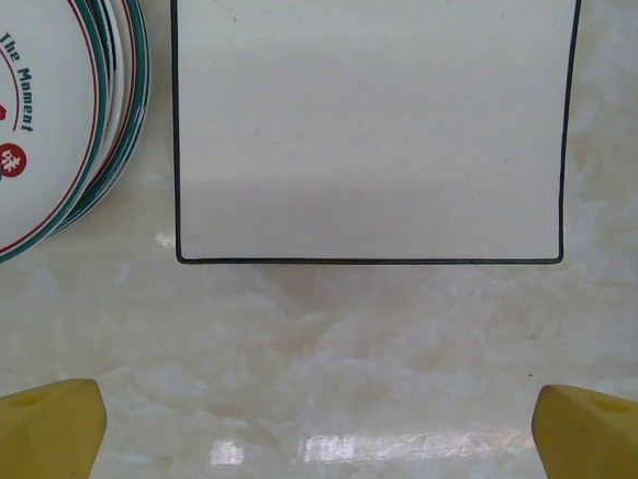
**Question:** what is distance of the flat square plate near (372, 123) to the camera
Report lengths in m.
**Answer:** 0.251

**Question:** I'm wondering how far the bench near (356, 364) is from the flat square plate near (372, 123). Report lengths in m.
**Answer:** 0.147

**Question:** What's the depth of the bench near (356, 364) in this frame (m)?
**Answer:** 0.271

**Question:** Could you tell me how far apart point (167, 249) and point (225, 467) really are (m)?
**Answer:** 0.147

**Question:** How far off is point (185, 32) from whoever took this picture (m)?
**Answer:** 0.239

